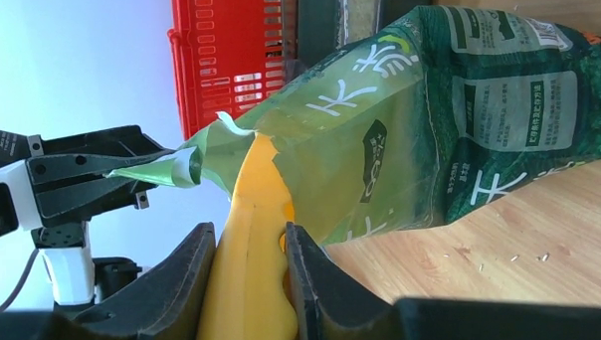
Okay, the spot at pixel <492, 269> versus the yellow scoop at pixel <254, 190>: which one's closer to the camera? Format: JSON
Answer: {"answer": "yellow scoop at pixel <254, 190>"}
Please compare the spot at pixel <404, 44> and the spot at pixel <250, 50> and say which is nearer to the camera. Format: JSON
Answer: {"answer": "spot at pixel <404, 44>"}
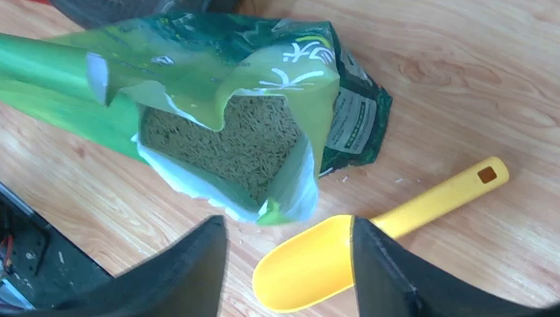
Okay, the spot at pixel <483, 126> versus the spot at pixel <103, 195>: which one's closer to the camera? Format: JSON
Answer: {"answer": "spot at pixel <483, 126>"}
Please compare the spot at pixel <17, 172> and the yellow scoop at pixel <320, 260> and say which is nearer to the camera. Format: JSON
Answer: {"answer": "yellow scoop at pixel <320, 260>"}
